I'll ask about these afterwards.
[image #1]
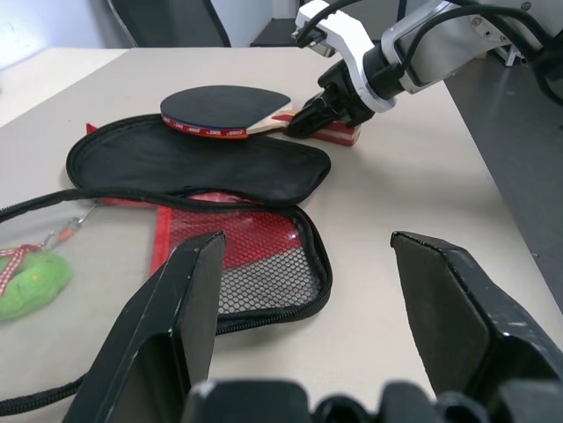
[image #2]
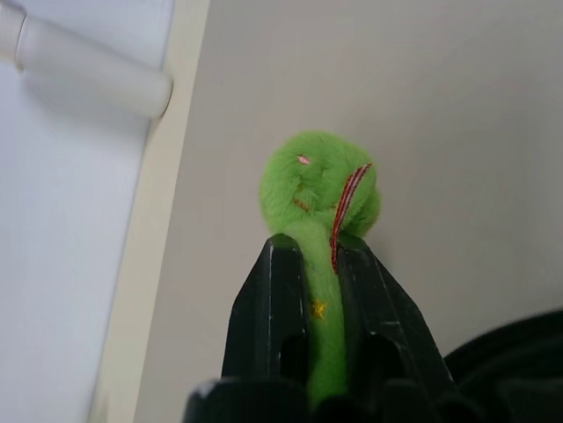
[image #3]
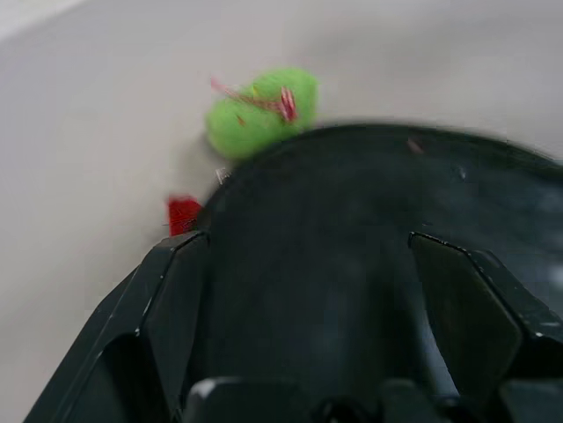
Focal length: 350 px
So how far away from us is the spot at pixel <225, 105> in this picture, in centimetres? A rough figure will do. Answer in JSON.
{"value_cm": 18}
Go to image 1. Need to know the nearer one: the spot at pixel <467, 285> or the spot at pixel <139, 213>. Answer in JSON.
{"value": "spot at pixel <467, 285>"}
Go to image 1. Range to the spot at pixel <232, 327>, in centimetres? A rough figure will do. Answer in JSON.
{"value_cm": 21}
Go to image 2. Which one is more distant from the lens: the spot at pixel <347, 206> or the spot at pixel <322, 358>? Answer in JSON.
{"value": "spot at pixel <347, 206>"}
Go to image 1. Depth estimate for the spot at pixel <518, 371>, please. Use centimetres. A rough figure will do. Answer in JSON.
{"value_cm": 6}
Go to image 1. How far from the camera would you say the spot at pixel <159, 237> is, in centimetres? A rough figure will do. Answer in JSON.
{"value_cm": 27}
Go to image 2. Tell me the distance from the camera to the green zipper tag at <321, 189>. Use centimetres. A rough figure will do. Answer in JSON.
{"value_cm": 10}
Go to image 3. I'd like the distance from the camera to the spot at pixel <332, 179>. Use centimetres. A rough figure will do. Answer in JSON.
{"value_cm": 15}
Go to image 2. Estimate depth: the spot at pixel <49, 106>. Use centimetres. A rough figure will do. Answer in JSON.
{"value_cm": 51}
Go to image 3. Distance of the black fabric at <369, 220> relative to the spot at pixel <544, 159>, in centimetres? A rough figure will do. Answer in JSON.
{"value_cm": 9}
